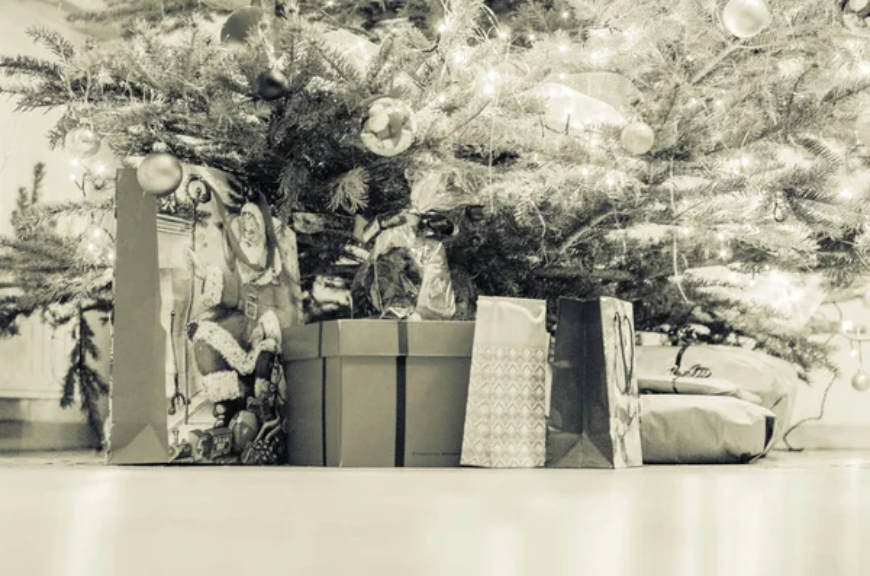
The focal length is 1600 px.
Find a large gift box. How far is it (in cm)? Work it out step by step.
Position in the image: (377, 392)
Endpoints: (287, 401), (467, 385)
Apparent size = √((467 - 287)² + (401 - 385)²) = 181 px
Actual size ≈ 25.2 cm
Depth = focal length · actual size / apparent size = 1600 · 25.2 / 181 = 222.8 cm
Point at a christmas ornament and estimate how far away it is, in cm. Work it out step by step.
Position in the image: (387, 126)
Endpoints: (384, 155), (390, 97)
Apparent size = √((390 - 384)² + (155 - 97)²) = 58 px
Actual size ≈ 7.8 cm
Depth = focal length · actual size / apparent size = 1600 · 7.8 / 58 = 215.2 cm
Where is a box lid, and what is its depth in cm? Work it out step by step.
Position in the image: (379, 338)
Endpoints: (284, 341), (473, 337)
Apparent size = √((473 - 284)² + (341 - 337)²) = 189 px
Actual size ≈ 26.3 cm
Depth = focal length · actual size / apparent size = 1600 · 26.3 / 189 = 222.6 cm
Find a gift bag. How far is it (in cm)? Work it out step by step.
Position in the image: (506, 386)
Endpoints: (502, 467), (512, 299)
Apparent size = √((512 - 502)² + (467 - 299)²) = 168 px
Actual size ≈ 23.5 cm
Depth = focal length · actual size / apparent size = 1600 · 23.5 / 168 = 223.8 cm
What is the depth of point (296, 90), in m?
2.18
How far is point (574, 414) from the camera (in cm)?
226.4
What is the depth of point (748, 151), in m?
2.38
